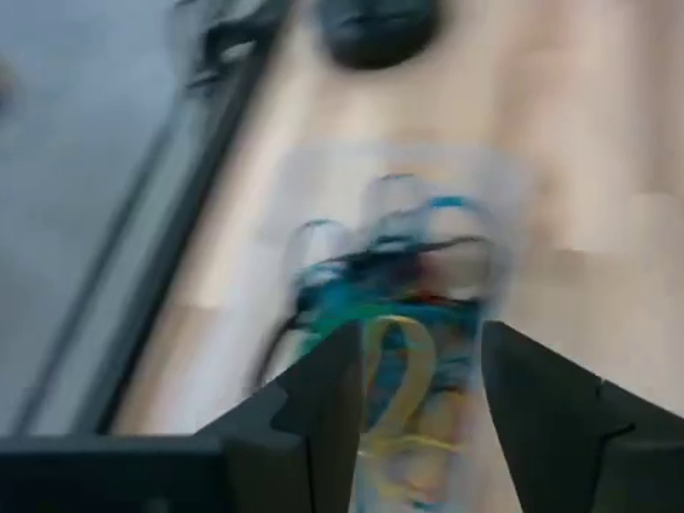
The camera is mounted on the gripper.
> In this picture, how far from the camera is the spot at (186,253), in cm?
37.7
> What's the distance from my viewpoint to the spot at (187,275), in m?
0.367
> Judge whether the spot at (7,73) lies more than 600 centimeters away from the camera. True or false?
false
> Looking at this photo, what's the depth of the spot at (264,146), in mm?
402
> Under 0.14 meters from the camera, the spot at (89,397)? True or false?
false
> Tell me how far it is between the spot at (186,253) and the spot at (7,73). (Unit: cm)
279.1
